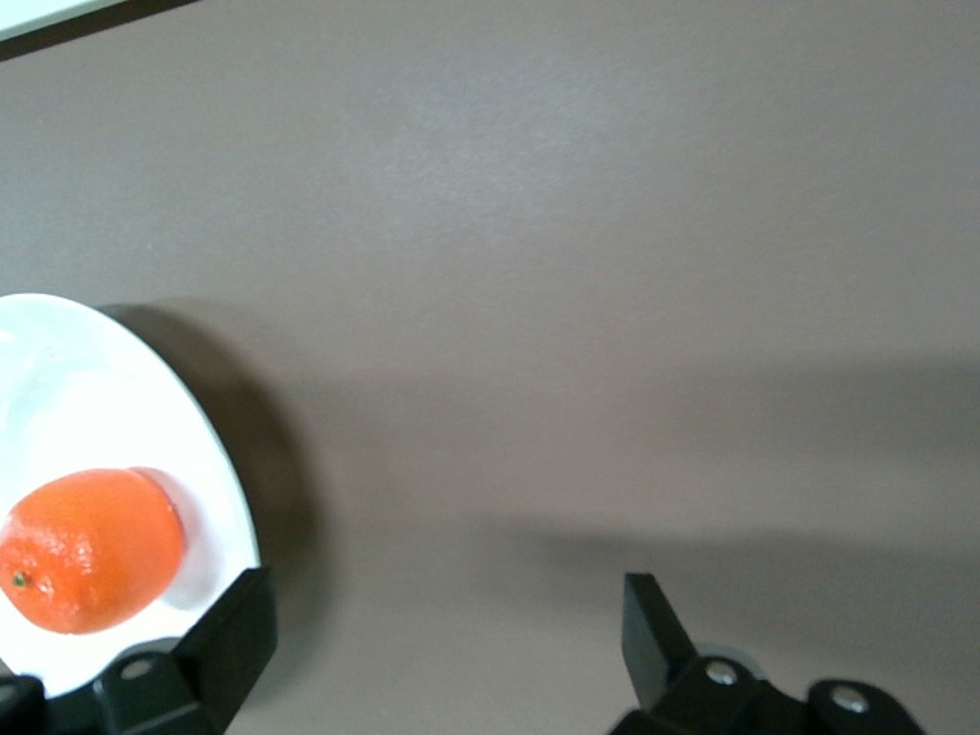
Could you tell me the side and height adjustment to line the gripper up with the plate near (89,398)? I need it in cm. 19 to the left, 3 up
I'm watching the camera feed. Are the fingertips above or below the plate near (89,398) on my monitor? below
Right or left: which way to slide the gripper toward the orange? left
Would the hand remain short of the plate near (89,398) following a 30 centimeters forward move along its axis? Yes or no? no
